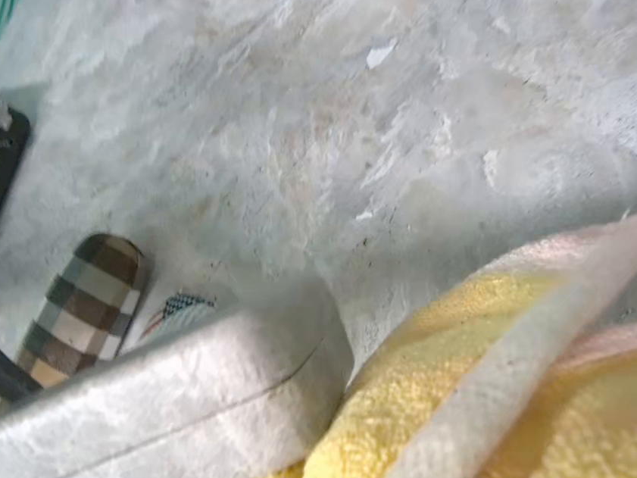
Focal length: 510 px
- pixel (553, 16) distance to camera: 0.301 m
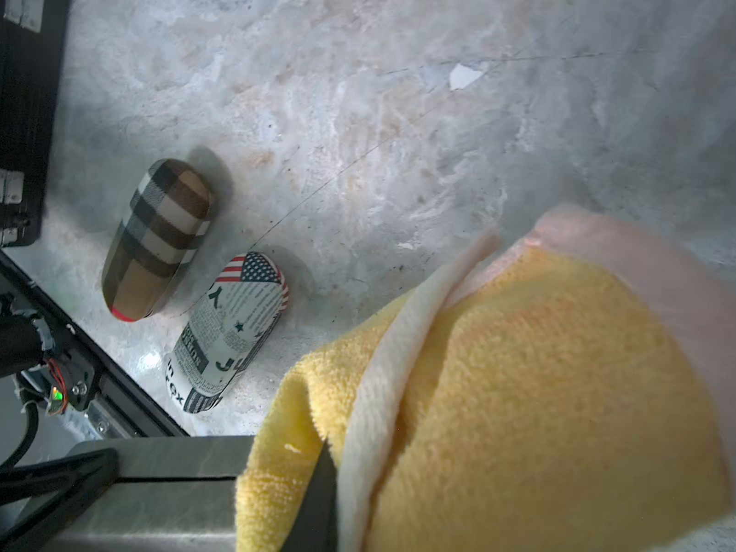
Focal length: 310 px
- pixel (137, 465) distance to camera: 0.144 m
